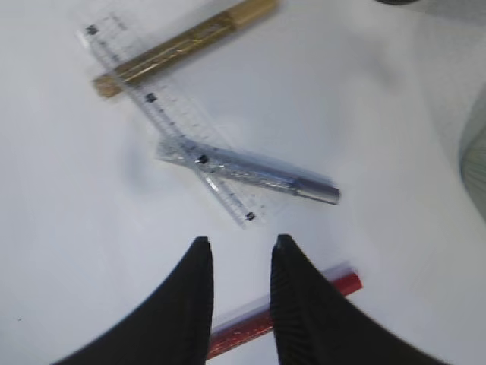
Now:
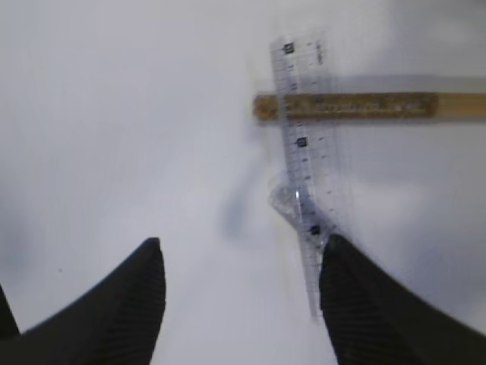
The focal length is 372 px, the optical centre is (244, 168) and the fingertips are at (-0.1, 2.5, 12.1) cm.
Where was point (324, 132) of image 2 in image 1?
[164, 81]
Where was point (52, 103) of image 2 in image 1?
out of view
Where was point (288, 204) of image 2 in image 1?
[171, 153]
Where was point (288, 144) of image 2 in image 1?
[142, 104]
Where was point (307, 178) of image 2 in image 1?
[173, 123]
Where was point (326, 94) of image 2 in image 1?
[146, 51]
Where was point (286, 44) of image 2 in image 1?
[89, 27]
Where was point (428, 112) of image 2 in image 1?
[230, 27]
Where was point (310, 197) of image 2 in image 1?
[184, 136]
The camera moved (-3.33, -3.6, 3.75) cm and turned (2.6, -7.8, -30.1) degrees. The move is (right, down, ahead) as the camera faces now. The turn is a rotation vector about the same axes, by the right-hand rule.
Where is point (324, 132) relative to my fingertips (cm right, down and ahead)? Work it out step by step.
Same point in image 1: (164, 81)
Lens distortion: small
Without the rotation = (164, 81) rotated by (-2.6, 7.8, 30.1) degrees = (263, 84)
Disparity in x = 263 - 324 = -61 px
Pixels from centre = 263 - 244 = 19 px
Depth = (focal length * move right - pixels from centre * move ahead) / disparity = (372 * (-3.33) - 19 * 3.75) / (-61) = (-1238.76 - 71.25) / (-61) = -1310.01 / (-61) = 21.5 cm
Right of the camera = (x - centre x) * depth / focal length = (324 - 244) * 21.5 / 372 = 4.6 cm
Down from the camera = (y - centre y) * depth / focal length = (132 - 168) * 21.5 / 372 = -2.1 cm
Offset = (right, down, depth) - fingertips = (4.6, -2.1, 21.5) - (-0.1, 2.5, 12.1) = (4.7, -4.6, 9.4) cm
Is that point where the fingertips would close? no
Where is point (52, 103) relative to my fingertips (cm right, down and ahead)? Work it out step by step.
Same point in image 1: out of view, so can't triangulate
Depth ≈ 23.3 cm
Right of the camera = (x - centre x) * depth / focal length = (52 - 244) * 23.3 / 372 = -12.0 cm
Down from the camera = (y - centre y) * depth / focal length = (103 - 168) * 23.3 / 372 = -4.1 cm
Offset = (right, down, depth) - fingertips = (-12.0, -4.1, 23.3) - (-0.1, 2.5, 12.1) = (-11.9, -6.6, 11.2) cm
Is that point where the fingertips would close? no
